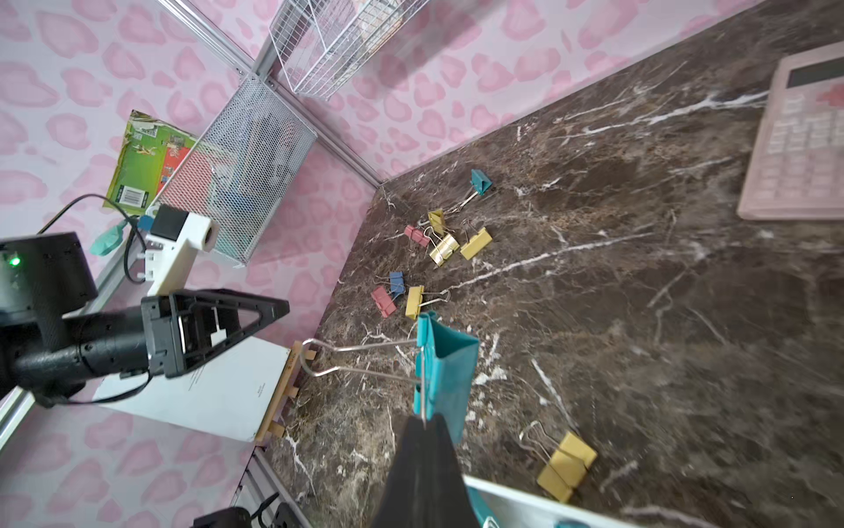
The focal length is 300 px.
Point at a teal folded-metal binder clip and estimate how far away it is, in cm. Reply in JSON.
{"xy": [445, 366], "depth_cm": 11.5}
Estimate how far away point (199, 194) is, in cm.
56.6
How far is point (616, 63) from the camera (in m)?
0.457
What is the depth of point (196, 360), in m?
0.244
